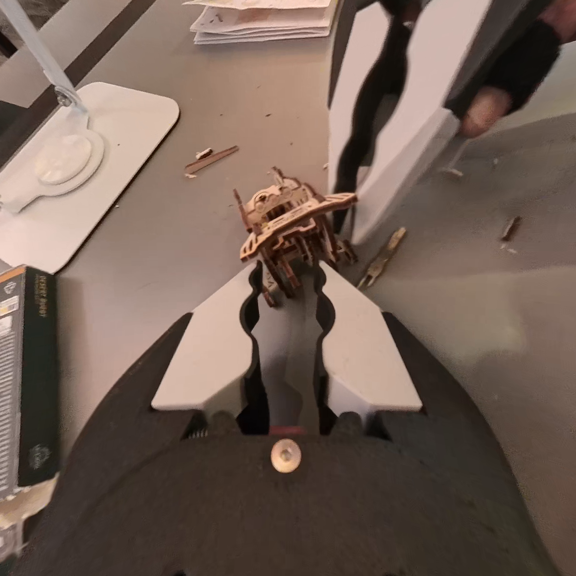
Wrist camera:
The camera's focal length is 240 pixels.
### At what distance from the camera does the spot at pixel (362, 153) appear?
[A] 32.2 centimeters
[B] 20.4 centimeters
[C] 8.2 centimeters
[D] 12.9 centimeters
[D] 12.9 centimeters

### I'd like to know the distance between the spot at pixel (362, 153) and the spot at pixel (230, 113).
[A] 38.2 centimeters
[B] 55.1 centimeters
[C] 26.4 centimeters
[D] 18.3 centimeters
[D] 18.3 centimeters

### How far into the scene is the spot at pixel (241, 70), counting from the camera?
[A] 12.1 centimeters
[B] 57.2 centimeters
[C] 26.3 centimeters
[C] 26.3 centimeters

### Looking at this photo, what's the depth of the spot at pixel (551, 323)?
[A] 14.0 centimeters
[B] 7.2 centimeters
[A] 14.0 centimeters

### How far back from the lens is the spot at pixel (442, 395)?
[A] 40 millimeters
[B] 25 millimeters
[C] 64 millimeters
[C] 64 millimeters

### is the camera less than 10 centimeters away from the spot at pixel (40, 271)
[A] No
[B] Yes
[A] No

